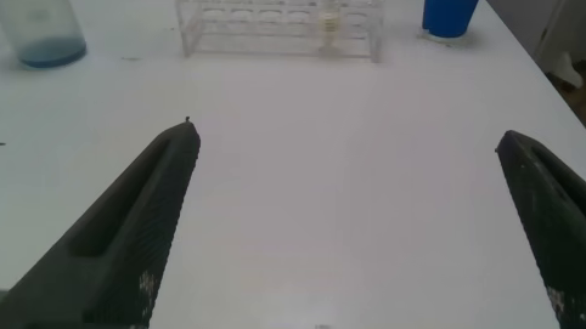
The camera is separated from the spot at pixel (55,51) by 45.7cm.
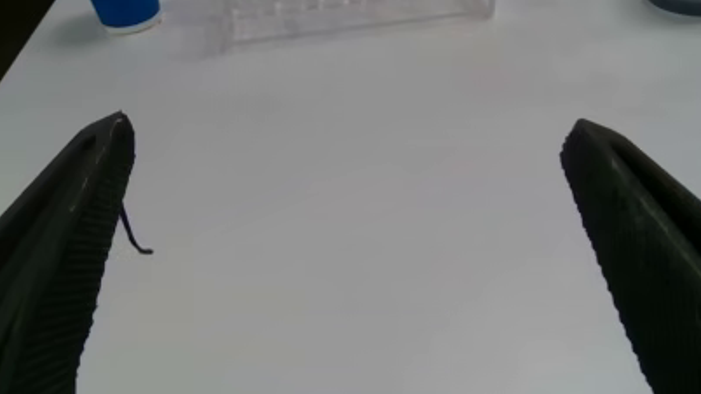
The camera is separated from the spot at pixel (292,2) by 46.5cm.
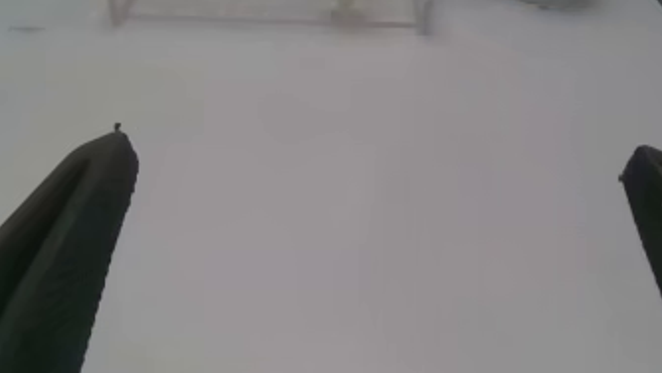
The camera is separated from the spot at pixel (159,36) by 46.6cm.
